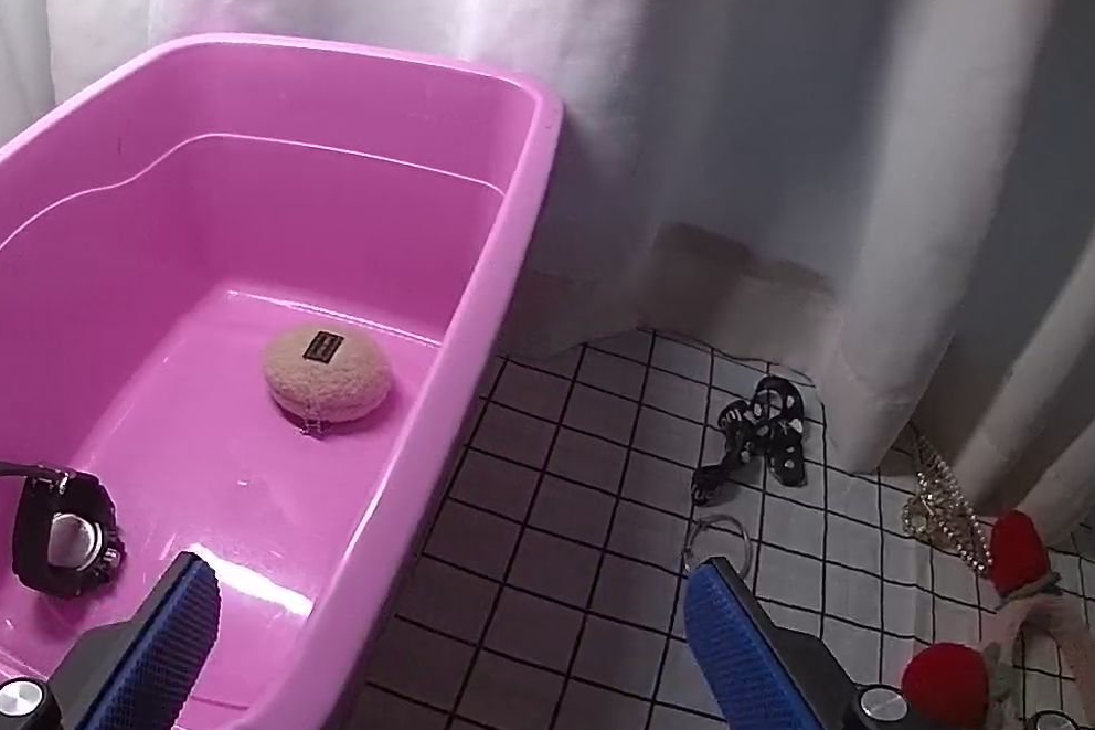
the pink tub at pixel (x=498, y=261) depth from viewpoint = 222 millimetres
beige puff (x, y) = (x=327, y=366)
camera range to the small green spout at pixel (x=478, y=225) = not in view
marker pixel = not in the image
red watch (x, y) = can't see any red watch
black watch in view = yes
